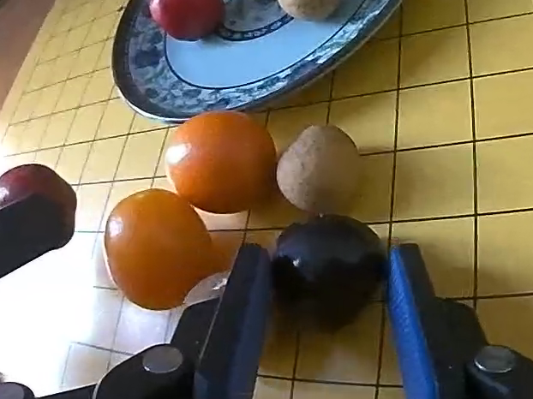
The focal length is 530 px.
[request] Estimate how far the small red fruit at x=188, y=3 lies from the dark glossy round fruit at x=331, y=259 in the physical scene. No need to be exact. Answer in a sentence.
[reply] The distance of the dark glossy round fruit at x=331, y=259 from the small red fruit at x=188, y=3 is about 13 cm.
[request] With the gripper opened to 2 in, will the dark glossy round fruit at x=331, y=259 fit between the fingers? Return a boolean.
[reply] True
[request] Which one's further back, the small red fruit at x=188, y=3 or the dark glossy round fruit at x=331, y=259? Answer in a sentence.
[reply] Looking at the small red fruit at x=188, y=3 and the dark glossy round fruit at x=331, y=259, the one further back is the small red fruit.
